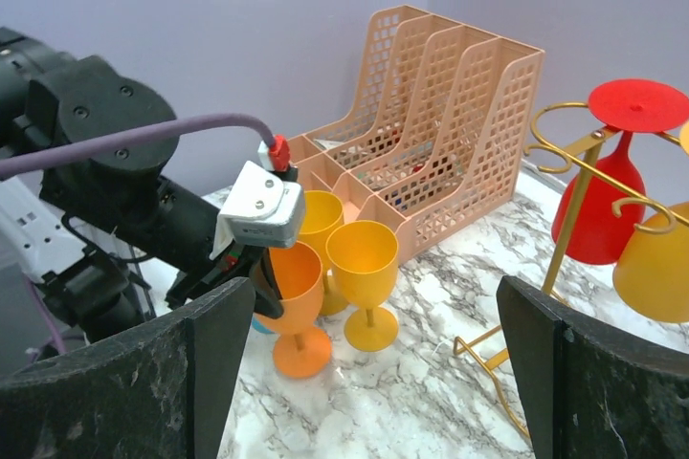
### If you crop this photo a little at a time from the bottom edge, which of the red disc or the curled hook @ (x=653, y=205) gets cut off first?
The curled hook.

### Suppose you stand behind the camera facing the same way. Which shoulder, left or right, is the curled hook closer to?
Right.

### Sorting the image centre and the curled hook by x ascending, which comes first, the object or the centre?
The centre.

